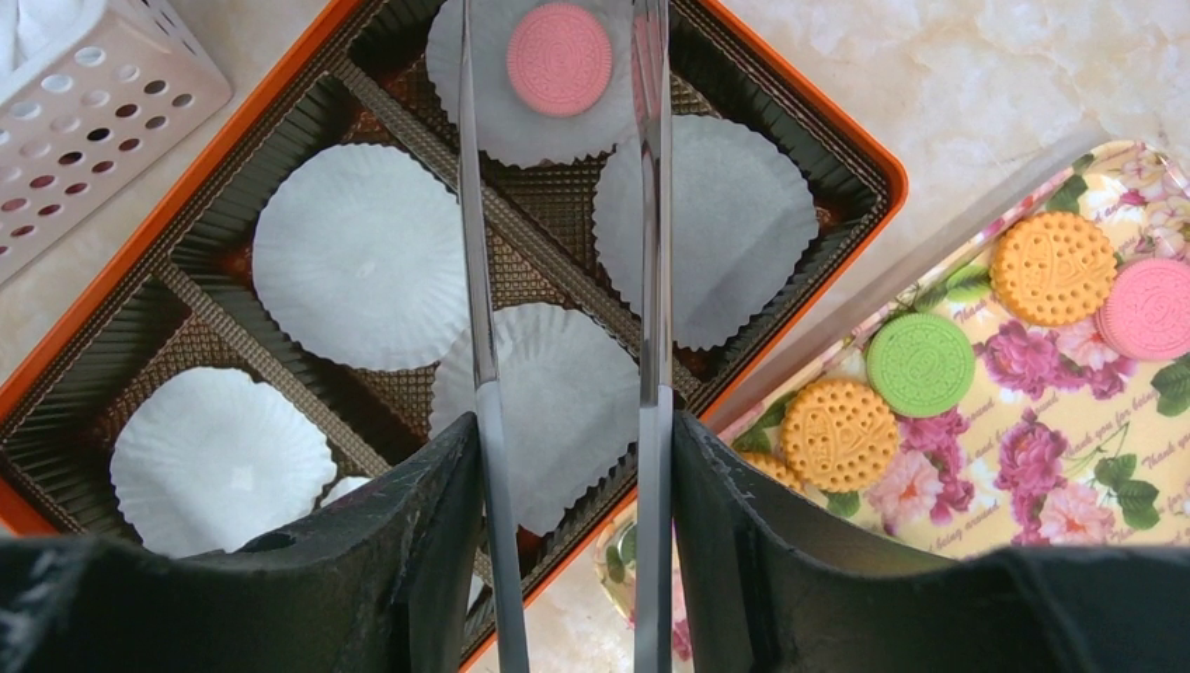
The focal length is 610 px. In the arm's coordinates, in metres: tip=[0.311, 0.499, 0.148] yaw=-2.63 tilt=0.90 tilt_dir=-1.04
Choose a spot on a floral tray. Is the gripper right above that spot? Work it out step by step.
Floral tray: pixel (1081, 421)
Where the gripper would land: (589, 395)
Gap right in the picture: about 0.216 m
Gap up in the picture: about -0.009 m
Picture right, in the arm's axes = (cos(yaw), sin(yaw)) = (cos(-2.63), sin(-2.63)) = (-0.872, -0.490)
Picture up, in the arm's axes = (-sin(yaw), cos(yaw)) = (0.490, -0.872)
Move = gap right * picture right + gap up * picture up = 0.216 * (-0.872, -0.490) + (-0.009) * (0.490, -0.872) = (-0.193, -0.098) m
Target = tip + move = (0.311, 0.499) + (-0.193, -0.098) = (0.118, 0.401) m
Distance to move = sqrt((-0.193)^2 + (-0.098)^2) = 0.216 m
Lined up (within 0.02 m)? 0.216 >= 0.02, so no
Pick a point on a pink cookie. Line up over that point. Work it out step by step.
Pink cookie: pixel (559, 56)
Where the gripper would land: (589, 395)
Gap right in the picture: about -0.015 m
Gap up in the picture: about 0.144 m
Picture right, in the arm's axes = (cos(yaw), sin(yaw)) = (cos(-2.63), sin(-2.63)) = (-0.872, -0.490)
Picture up, in the arm's axes = (-sin(yaw), cos(yaw)) = (0.490, -0.872)
Move = gap right * picture right + gap up * picture up = -0.015 * (-0.872, -0.490) + 0.144 * (0.490, -0.872) = (0.084, -0.118) m
Target = tip + move = (0.311, 0.499) + (0.084, -0.118) = (0.395, 0.381) m
Distance to move = sqrt(0.084^2 + (-0.118)^2) = 0.145 m
Already lined up (within 0.02 m)? 0.145 >= 0.02, so no
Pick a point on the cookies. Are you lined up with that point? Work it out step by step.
Cookies: pixel (919, 362)
Where the gripper would land: (589, 395)
Gap right in the picture: about 0.141 m
Gap up in the picture: about 0.016 m
Picture right, in the arm's axes = (cos(yaw), sin(yaw)) = (cos(-2.63), sin(-2.63)) = (-0.872, -0.490)
Picture up, in the arm's axes = (-sin(yaw), cos(yaw)) = (0.490, -0.872)
Move = gap right * picture right + gap up * picture up = 0.141 * (-0.872, -0.490) + 0.016 * (0.490, -0.872) = (-0.115, -0.083) m
Target = tip + move = (0.311, 0.499) + (-0.115, -0.083) = (0.196, 0.416) m
Distance to move = sqrt((-0.115)^2 + (-0.083)^2) = 0.142 m
Lined up (within 0.02 m)? 0.142 >= 0.02, so no
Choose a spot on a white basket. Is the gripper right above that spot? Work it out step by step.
White basket: pixel (84, 126)
Where the gripper would land: (589, 395)
Gap right in the picture: about -0.194 m
Gap up in the picture: about 0.103 m
Picture right, in the arm's axes = (cos(yaw), sin(yaw)) = (cos(-2.63), sin(-2.63)) = (-0.872, -0.490)
Picture up, in the arm's axes = (-sin(yaw), cos(yaw)) = (0.490, -0.872)
Move = gap right * picture right + gap up * picture up = -0.194 * (-0.872, -0.490) + 0.103 * (0.490, -0.872) = (0.220, 0.005) m
Target = tip + move = (0.311, 0.499) + (0.220, 0.005) = (0.531, 0.504) m
Distance to move = sqrt(0.220^2 + 0.005^2) = 0.220 m
Lined up (within 0.02 m)? 0.220 >= 0.02, so no
